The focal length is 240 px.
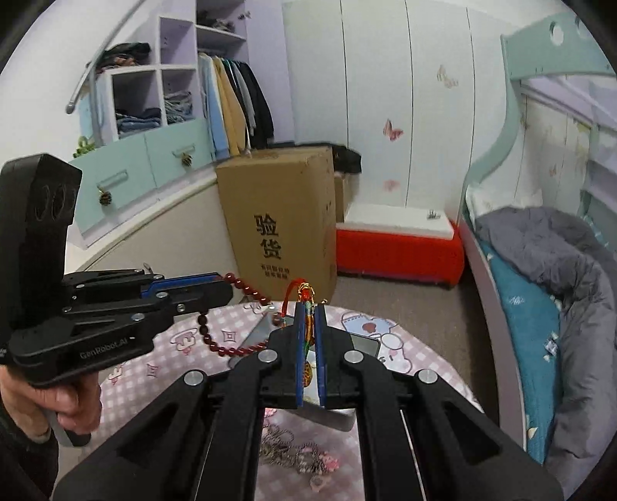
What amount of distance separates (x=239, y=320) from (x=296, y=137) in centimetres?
137.0

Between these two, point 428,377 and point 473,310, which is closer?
point 428,377

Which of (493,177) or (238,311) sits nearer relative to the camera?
(238,311)

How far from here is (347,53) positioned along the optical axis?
103.7cm

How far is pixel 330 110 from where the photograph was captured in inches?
50.47

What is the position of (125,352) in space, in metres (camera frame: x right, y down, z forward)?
(-0.080, 0.045, 0.075)

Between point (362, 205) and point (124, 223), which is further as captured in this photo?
point (362, 205)

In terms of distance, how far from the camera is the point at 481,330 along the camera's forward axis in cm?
99.4

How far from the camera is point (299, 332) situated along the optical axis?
0.097 meters

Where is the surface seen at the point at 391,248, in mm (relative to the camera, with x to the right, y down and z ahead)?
(459, -18, 1262)

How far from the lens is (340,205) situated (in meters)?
1.266

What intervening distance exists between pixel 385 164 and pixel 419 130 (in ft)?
1.034

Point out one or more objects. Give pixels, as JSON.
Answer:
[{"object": "box", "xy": [263, 332]}, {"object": "red cord bracelet", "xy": [307, 299]}]

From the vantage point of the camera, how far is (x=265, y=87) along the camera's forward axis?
1209 millimetres

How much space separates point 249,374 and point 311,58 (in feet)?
5.270

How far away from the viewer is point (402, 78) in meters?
1.031

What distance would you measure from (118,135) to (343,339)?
0.959m

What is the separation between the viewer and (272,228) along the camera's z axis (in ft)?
3.290
